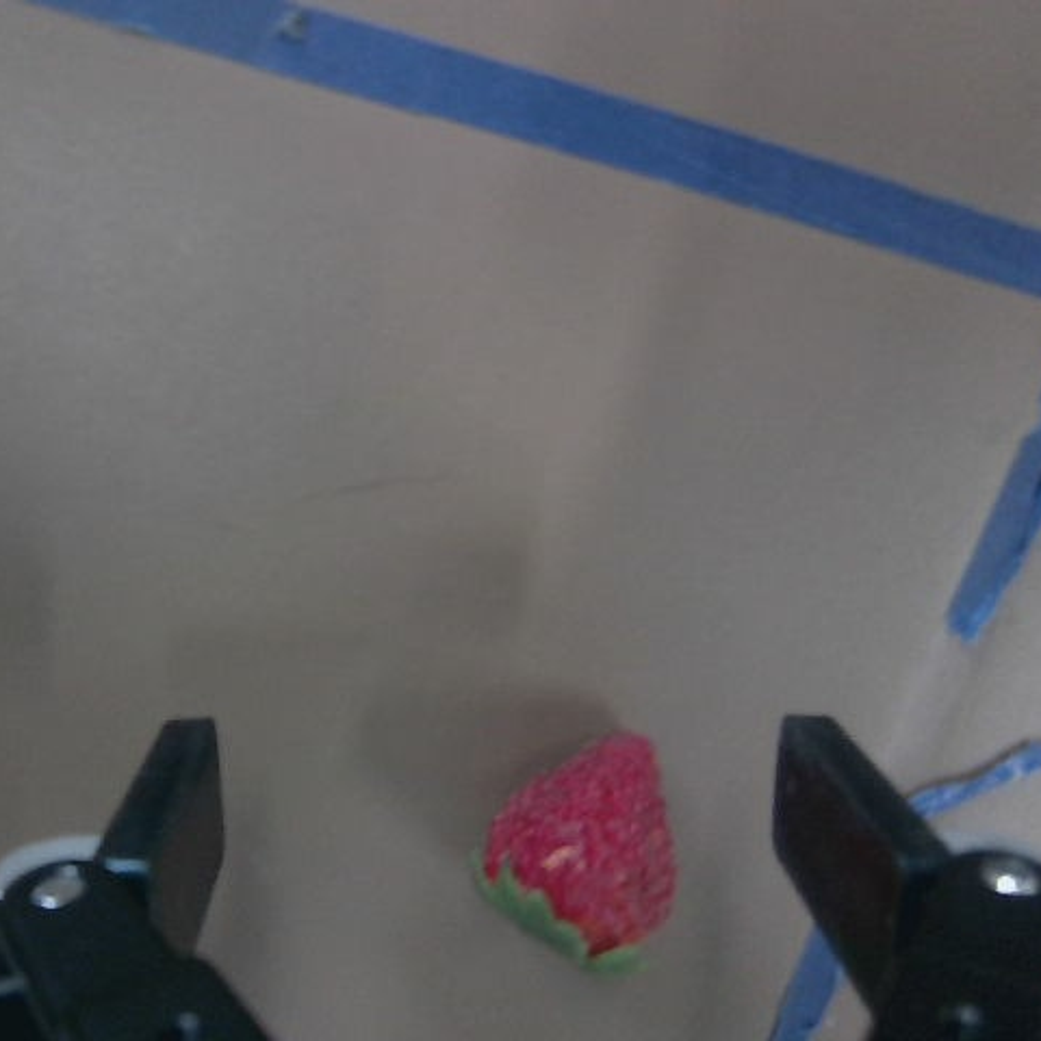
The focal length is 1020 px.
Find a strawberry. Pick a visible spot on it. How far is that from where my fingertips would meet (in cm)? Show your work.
Where the fingertips would meet: at (495, 762), depth ≈ 15.9 cm
Strawberry: at (575, 862), depth ≈ 15.5 cm
Ahead = object depth - fingertip depth = 15.5 - 15.9 = -0.4 cm
Right of the fingertips ≈ 1.2 cm
Down from the fingertips ≈ 1.4 cm
Distance = √(ahead² + right² + down²) = √((-0.4)² + 1.2² + 1.4²) = 1.9 cm
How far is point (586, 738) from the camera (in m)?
0.179
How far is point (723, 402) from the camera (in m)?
0.165
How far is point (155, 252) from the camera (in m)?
0.152
